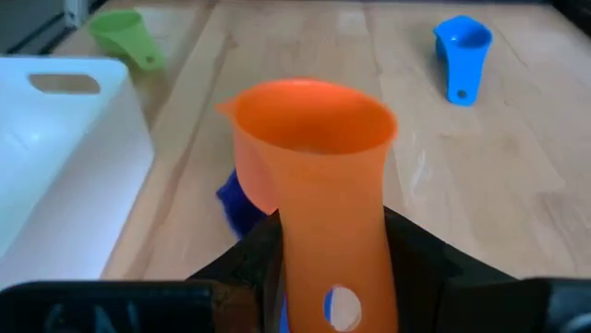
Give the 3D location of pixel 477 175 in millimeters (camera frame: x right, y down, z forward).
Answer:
(158, 6, 259)

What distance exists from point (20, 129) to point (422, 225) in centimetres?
35.5

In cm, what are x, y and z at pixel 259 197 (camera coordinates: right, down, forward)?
(-1.5, 1.2, 12.5)

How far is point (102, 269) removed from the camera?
0.675ft

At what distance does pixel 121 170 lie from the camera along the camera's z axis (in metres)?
0.218

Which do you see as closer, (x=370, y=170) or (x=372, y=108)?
(x=370, y=170)

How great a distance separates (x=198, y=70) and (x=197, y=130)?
0.353 feet

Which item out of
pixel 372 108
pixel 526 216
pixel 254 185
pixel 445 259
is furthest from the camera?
pixel 526 216

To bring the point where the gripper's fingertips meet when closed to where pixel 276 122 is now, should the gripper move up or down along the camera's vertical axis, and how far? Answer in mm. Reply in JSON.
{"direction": "up", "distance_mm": 44}

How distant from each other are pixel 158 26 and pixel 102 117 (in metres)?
0.312

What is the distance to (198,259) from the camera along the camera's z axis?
213 mm

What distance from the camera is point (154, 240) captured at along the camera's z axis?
0.729 ft

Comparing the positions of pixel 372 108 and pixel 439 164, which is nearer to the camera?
pixel 372 108

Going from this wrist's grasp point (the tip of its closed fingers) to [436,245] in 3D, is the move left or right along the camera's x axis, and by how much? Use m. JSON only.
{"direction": "right", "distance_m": 0.024}

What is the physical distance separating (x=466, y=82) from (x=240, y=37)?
292 mm

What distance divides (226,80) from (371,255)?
31.3 cm

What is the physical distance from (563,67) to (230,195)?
1.424 ft

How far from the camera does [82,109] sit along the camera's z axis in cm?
25.9

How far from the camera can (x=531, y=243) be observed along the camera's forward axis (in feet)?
0.717

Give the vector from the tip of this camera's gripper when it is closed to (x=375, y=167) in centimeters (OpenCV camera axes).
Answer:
(1.8, -1.9, 0.0)

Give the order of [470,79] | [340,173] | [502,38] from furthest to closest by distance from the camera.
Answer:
1. [502,38]
2. [470,79]
3. [340,173]

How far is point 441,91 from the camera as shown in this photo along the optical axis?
33.6cm

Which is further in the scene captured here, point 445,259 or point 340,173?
point 340,173

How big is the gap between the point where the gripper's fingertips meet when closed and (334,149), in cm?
7.0

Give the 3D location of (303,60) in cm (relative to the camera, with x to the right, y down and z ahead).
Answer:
(0.9, -13.6, 37.7)

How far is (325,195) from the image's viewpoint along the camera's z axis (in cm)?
9.7

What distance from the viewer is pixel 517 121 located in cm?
30.3
